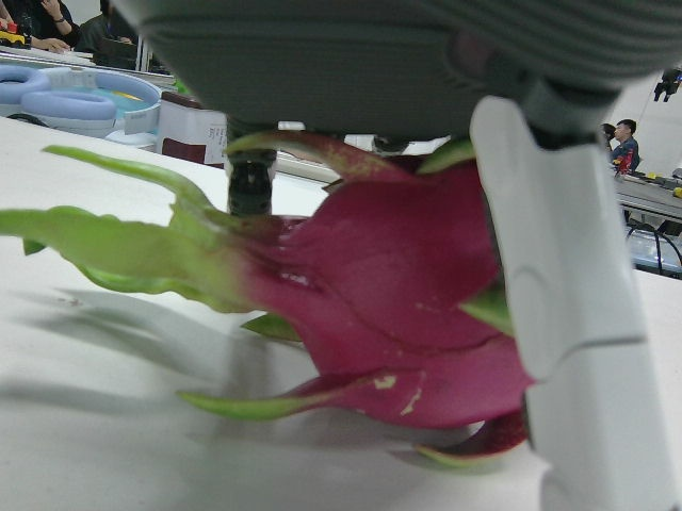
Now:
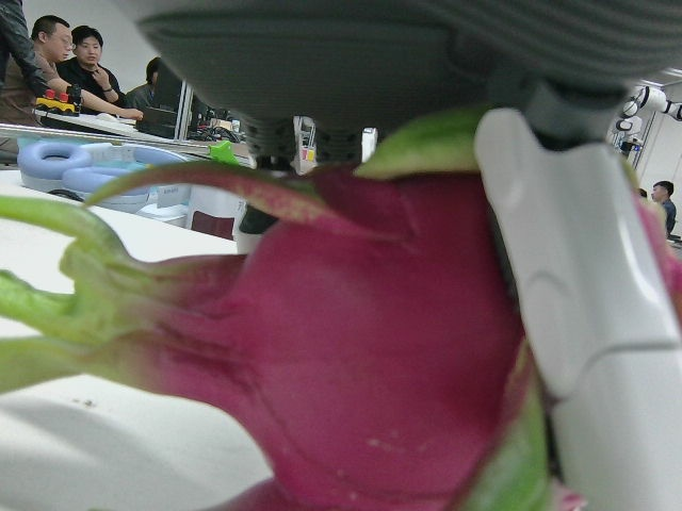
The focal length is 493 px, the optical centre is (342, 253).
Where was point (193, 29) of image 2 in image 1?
on the gripper
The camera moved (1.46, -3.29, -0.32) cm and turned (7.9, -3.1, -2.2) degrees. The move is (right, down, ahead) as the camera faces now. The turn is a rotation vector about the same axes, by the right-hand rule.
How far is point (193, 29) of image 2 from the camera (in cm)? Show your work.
In image 1: it moves with the camera, so can't triangulate
Depth by eye: about 8.2 cm
